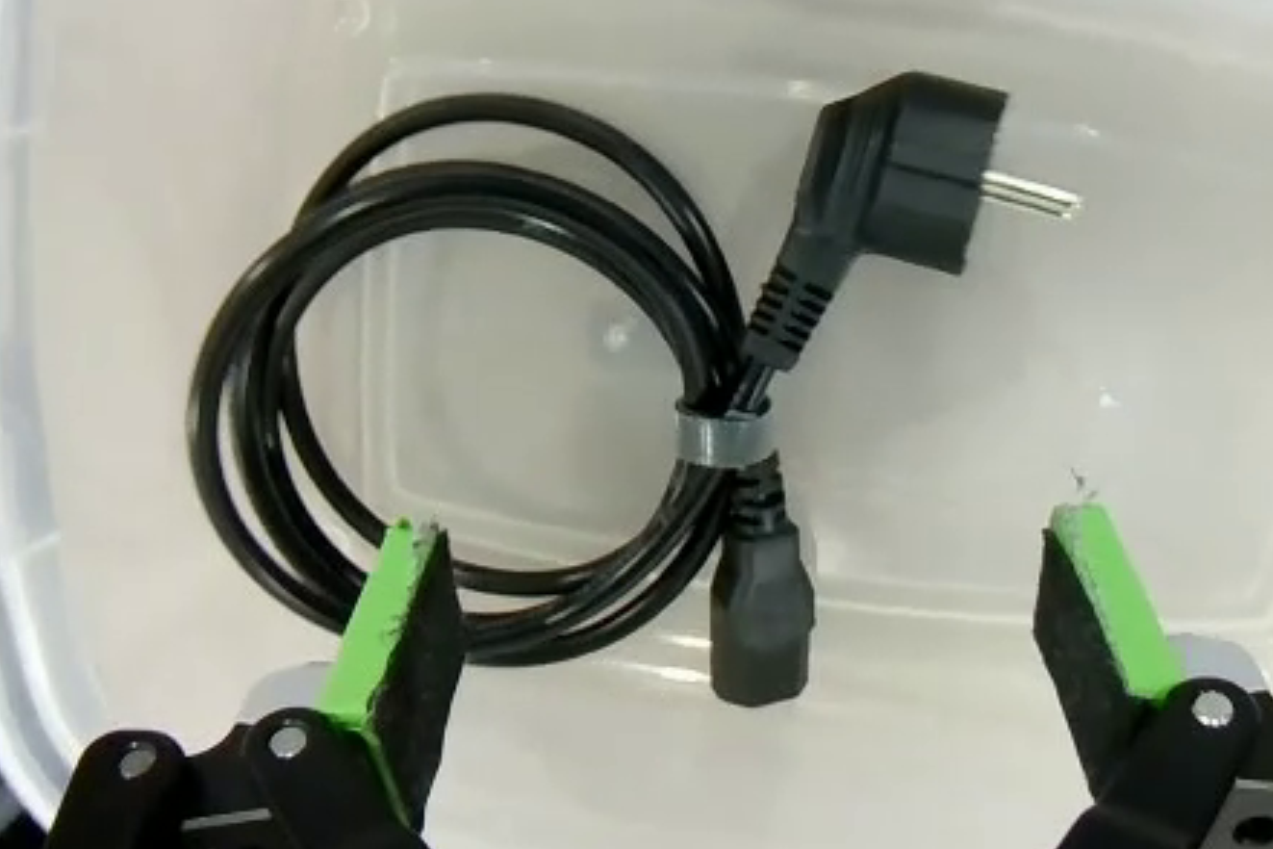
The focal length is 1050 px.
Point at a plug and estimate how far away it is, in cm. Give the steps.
Pixel: (899, 177)
Opposite edges: (822, 112), (904, 261)
Span in the image = sqrt((904 - 822)**2 + (261 - 112)**2) = 170 px
Real span ~ 3.3 cm
Distance = focal length * real span / span in the image = 1050 * 3.3 / 170 = 20.4 cm
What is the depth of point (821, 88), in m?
0.226
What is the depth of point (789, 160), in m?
0.231
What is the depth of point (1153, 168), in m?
0.226
